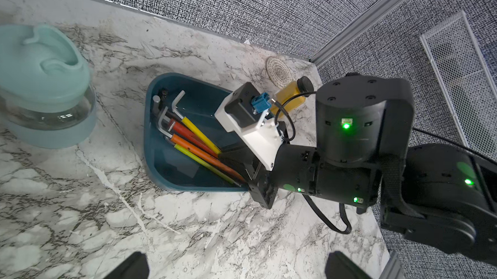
(1) How far is the teal storage box at (174,172) from the end effector fingertips?
Solution: ~8.6 inches
(2) Up or down relative to the camera picture to get the arm pointing at the pale teal lid?
Solution: up
(3) Lateral offset direction of the mint-green domed container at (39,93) relative to the TCP: left or right?
Solution: left
(4) Tell me the sideways offset of the pale teal lid relative to the end effector.
Solution: left 6.1 inches
(5) i need the depth for the mint-green domed container
Solution: ~5.8 inches
(6) How much do I need to move up or down, in my own frame, to center the gripper on the mint-green domed container?
Solution: up 2.4 inches
